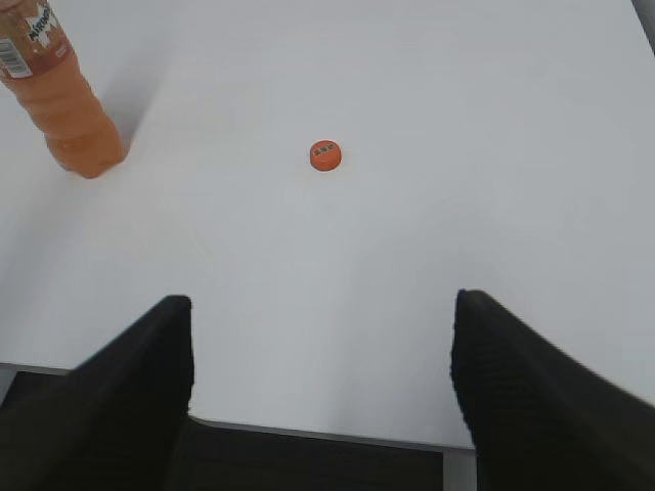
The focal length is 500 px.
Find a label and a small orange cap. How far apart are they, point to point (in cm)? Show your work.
Label: at (35, 45), depth ~ 36.9 cm
Small orange cap: at (325, 152), depth ~ 45.6 cm
Gap across the image ~ 22.1 cm
Depth gap = 45.6 - 36.9 = 8.7 cm
Distance = sqrt(gap across the image**2 + depth gap**2) = sqrt(22.1**2 + 8.7**2) = 23.8 cm
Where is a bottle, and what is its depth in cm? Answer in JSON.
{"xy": [39, 69], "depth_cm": 38.1}
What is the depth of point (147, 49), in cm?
59.1
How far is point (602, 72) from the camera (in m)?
0.510
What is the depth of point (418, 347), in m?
0.356
